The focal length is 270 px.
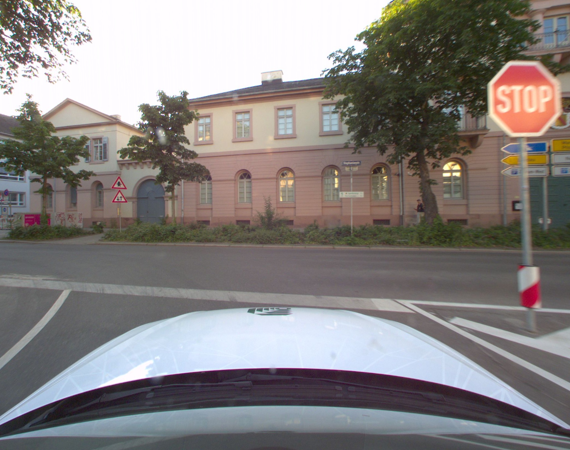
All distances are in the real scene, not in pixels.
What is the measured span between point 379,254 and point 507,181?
1196 centimetres

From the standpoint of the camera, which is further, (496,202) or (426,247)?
(496,202)

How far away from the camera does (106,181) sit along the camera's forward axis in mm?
20493

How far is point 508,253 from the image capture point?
9.13m

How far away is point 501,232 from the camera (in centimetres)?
1218

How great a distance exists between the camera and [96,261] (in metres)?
7.59

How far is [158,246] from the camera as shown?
11383 mm

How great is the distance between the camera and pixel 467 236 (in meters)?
11.4

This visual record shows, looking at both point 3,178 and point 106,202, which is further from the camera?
point 3,178

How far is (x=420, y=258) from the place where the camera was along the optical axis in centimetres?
811

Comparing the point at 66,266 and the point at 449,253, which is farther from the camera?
the point at 449,253

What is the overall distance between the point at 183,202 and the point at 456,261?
17236 mm

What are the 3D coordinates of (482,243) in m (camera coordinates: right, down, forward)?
(7.58, 0.68, 10.99)

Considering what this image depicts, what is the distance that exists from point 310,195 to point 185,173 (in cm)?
869

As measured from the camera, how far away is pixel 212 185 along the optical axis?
19.7 meters

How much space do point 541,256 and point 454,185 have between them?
8.96 m

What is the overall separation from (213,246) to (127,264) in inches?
176

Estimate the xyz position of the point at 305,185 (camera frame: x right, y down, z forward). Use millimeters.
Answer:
(1305, -2655, 18053)

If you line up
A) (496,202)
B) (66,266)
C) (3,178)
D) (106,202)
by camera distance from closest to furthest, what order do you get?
(66,266) → (496,202) → (106,202) → (3,178)

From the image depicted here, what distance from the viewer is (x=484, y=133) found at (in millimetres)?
15092

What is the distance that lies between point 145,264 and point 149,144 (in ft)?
28.2

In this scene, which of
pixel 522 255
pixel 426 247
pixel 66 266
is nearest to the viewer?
pixel 66 266

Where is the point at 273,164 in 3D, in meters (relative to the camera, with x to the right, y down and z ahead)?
(-0.88, -4.17, 18.33)
